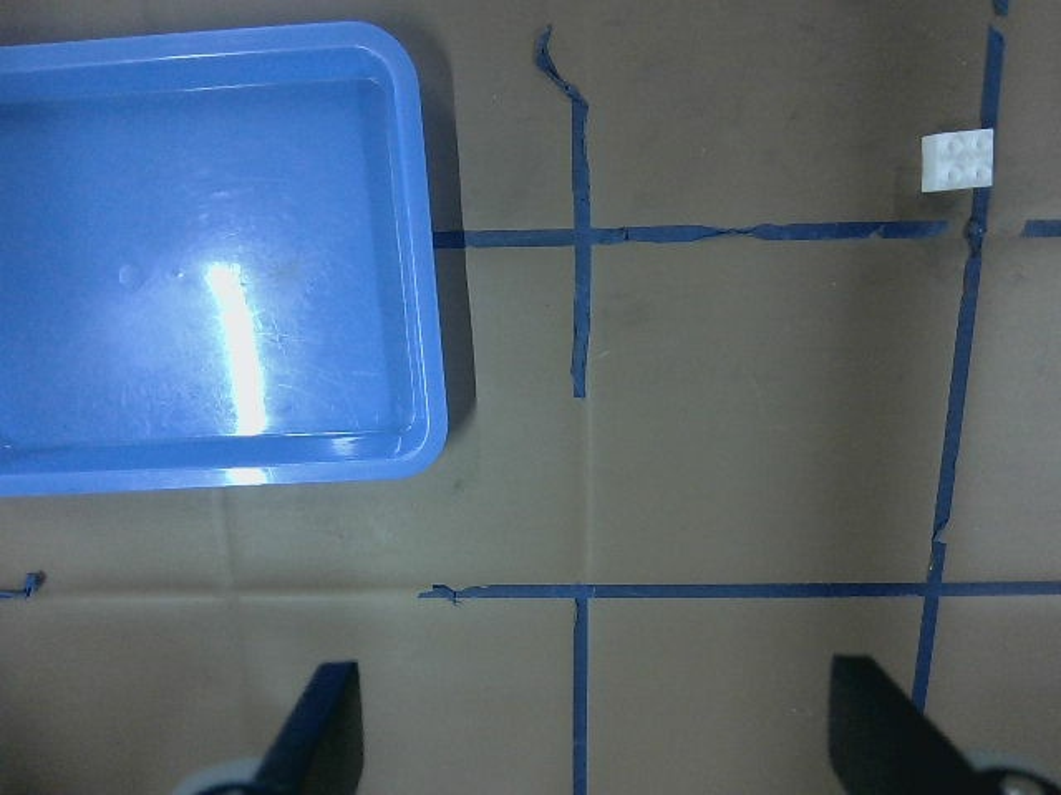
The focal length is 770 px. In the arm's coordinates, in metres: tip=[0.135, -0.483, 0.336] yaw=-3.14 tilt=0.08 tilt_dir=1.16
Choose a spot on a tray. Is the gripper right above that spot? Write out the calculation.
Tray: at (216, 249)
Spot straight below the gripper: (569, 391)
Offset right in the picture ~ -0.218 m
Offset up in the picture ~ 0.095 m
Picture right, in the arm's axes = (cos(yaw), sin(yaw)) = (cos(-3.14), sin(-3.14)) = (-1.000, -0.002)
Picture up, in the arm's axes = (-sin(yaw), cos(yaw)) = (0.002, -1.000)
Move = offset right * picture right + offset up * picture up = -0.218 * (-1.000, -0.002) + 0.095 * (0.002, -1.000) = (0.218, -0.095) m
New position = tip + move = (0.135, -0.483) + (0.218, -0.095) = (0.353, -0.578) m
Distance to move = sqrt(0.218**2 + (-0.095)**2) = 0.238 m
Lined up (within 0.02 m)? 0.238 >= 0.02, so no
